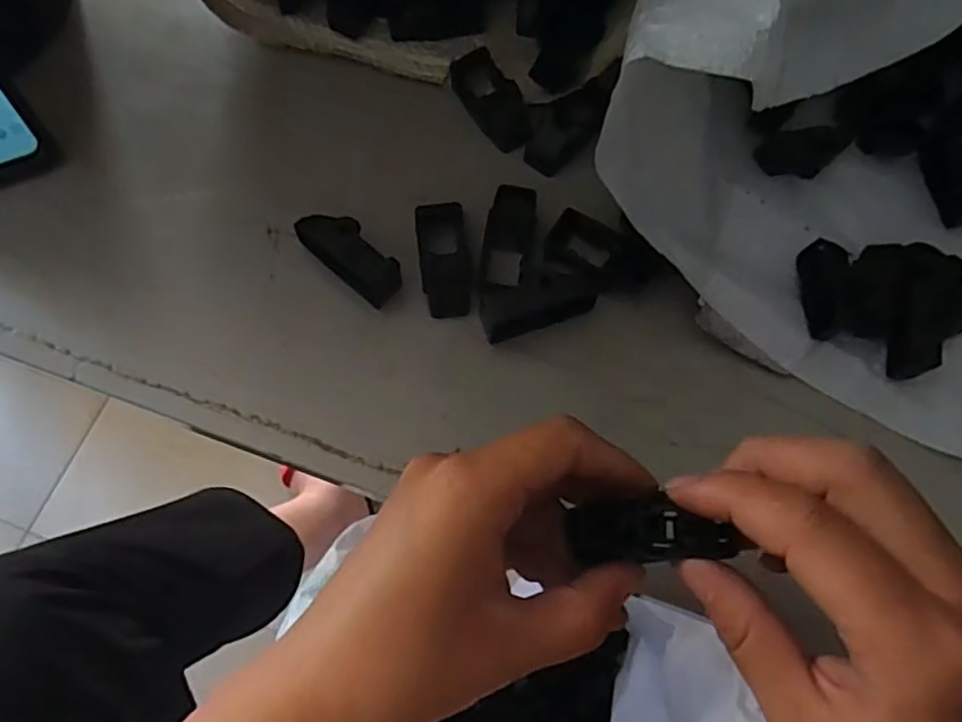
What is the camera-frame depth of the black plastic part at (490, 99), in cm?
33.2
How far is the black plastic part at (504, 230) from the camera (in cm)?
30.4
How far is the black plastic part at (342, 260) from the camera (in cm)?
29.5
